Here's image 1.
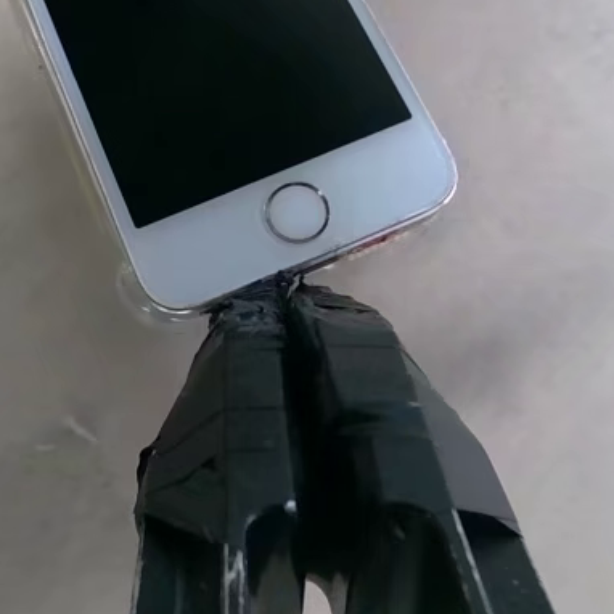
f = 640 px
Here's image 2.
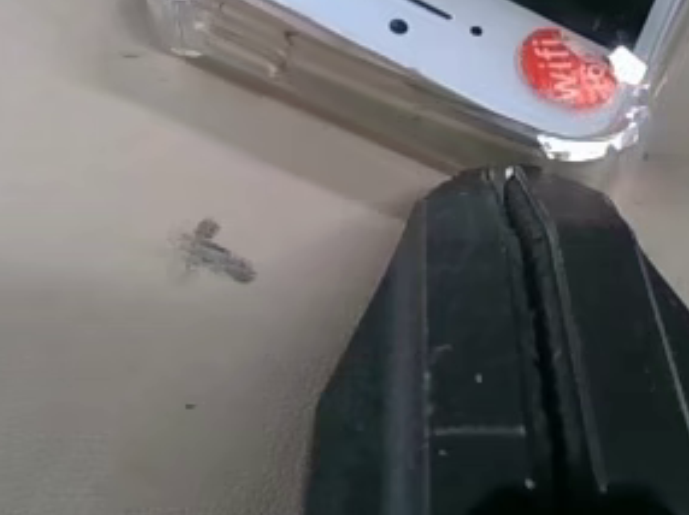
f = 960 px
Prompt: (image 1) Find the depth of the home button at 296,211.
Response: 10 cm.

